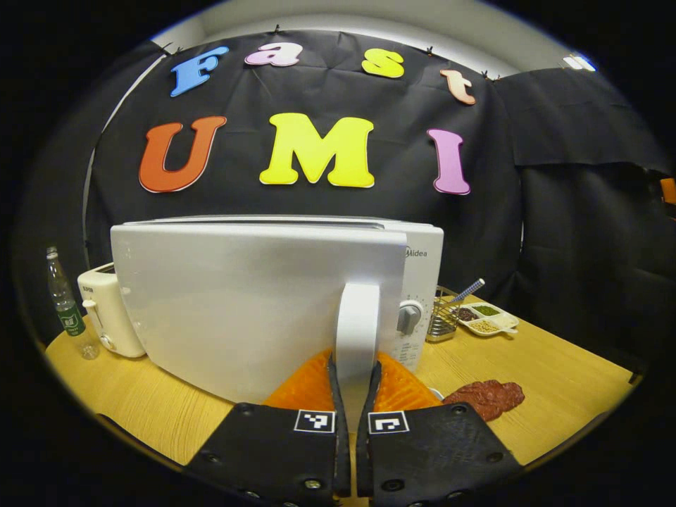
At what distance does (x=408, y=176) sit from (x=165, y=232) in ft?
2.217

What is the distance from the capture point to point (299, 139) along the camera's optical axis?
591 mm

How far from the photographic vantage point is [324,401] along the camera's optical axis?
0.079m

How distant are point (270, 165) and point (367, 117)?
36.8 centimetres

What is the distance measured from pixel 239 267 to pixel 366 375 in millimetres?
104

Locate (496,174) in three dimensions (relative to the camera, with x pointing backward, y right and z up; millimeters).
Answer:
(-693, 634, 374)

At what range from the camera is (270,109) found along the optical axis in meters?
0.554

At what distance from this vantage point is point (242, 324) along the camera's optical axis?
141 millimetres

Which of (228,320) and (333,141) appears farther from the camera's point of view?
(333,141)

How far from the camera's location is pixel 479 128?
0.661 metres

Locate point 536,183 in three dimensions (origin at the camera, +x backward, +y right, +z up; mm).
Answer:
(-616, 811, 342)

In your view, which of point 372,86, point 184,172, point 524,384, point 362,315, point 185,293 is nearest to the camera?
point 362,315

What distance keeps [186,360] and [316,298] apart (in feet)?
0.562

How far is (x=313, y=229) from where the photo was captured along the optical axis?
0.419 feet

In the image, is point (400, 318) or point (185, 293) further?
point (400, 318)

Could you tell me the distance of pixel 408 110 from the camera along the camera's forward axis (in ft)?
2.066

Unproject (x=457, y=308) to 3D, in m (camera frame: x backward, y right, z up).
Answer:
(-0.370, 0.224, -0.119)

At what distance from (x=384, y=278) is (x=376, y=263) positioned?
1.1 cm

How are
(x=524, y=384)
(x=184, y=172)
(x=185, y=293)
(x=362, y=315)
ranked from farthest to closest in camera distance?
1. (x=184, y=172)
2. (x=524, y=384)
3. (x=185, y=293)
4. (x=362, y=315)

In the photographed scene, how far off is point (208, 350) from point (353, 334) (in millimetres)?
138

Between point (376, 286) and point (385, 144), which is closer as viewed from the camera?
point (376, 286)

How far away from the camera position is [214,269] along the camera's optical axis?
13.5 cm

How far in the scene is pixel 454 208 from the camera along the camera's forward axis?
0.675 meters
